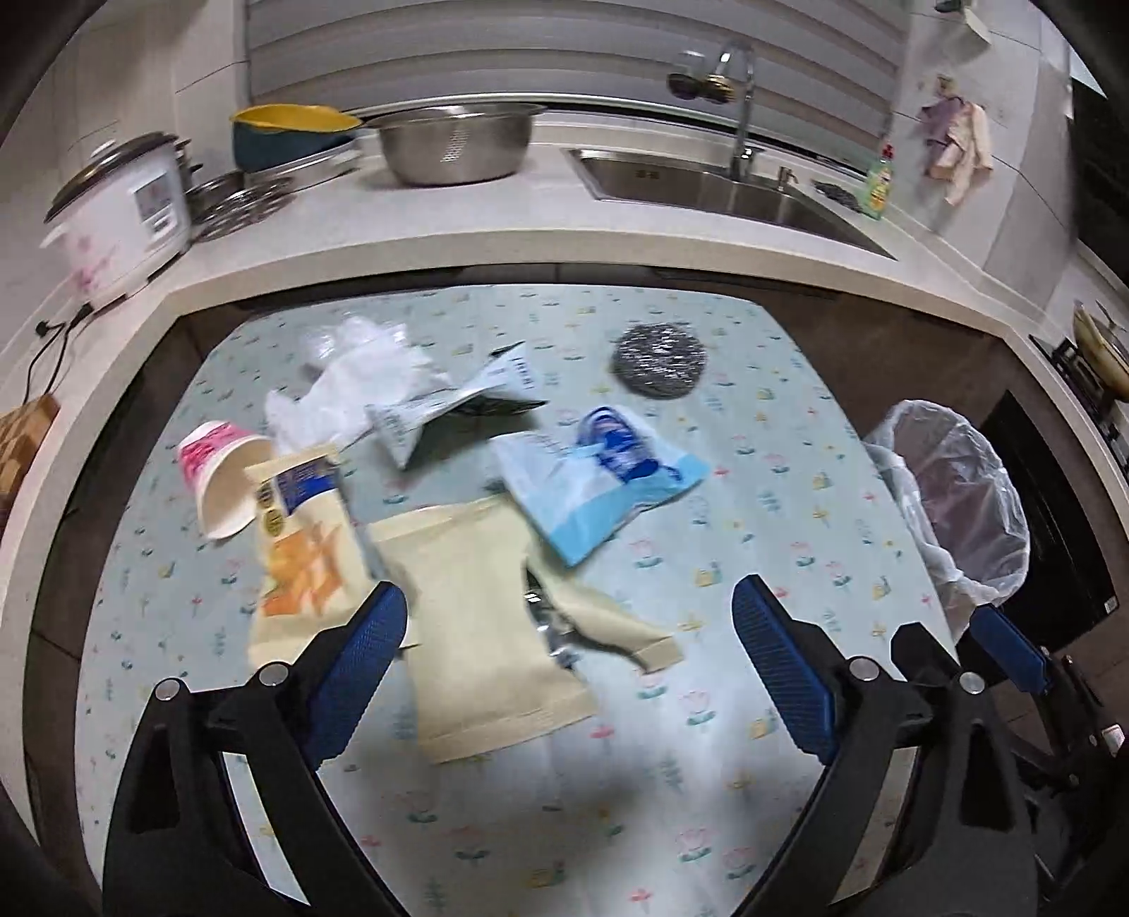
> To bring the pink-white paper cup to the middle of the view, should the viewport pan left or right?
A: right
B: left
B
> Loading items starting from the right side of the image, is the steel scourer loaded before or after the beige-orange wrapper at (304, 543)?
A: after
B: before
B
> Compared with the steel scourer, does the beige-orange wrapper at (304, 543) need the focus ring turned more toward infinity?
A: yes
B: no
B
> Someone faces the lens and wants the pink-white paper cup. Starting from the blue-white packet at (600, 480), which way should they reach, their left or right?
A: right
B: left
A
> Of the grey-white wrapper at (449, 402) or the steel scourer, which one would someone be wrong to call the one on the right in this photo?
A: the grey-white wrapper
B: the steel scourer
A
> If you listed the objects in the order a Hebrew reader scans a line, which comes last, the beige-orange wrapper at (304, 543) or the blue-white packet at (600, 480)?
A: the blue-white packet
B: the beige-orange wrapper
B
